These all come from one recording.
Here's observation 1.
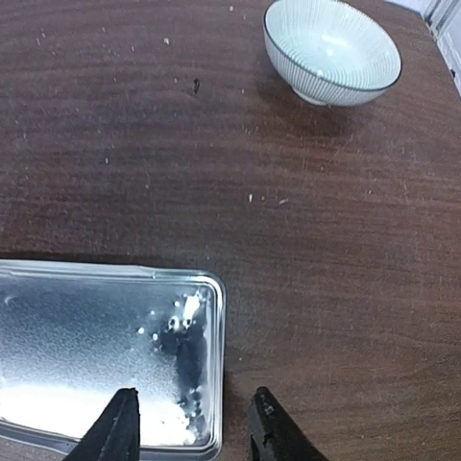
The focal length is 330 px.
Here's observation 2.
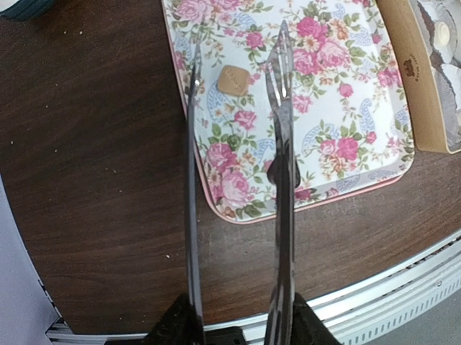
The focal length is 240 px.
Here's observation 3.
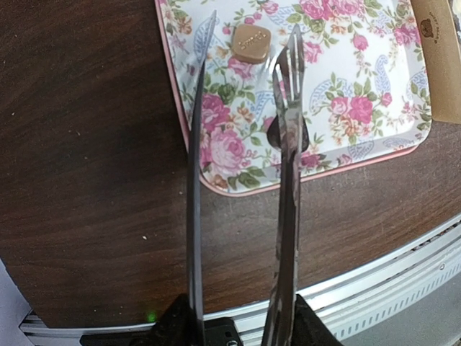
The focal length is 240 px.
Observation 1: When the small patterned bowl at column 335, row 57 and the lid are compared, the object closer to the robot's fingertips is the lid.
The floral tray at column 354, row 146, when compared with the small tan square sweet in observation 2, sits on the right.
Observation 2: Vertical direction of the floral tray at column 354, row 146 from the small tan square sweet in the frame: down
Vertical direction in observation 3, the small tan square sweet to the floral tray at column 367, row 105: down.
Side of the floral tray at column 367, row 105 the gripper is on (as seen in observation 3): left
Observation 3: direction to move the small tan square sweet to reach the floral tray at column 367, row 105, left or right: right
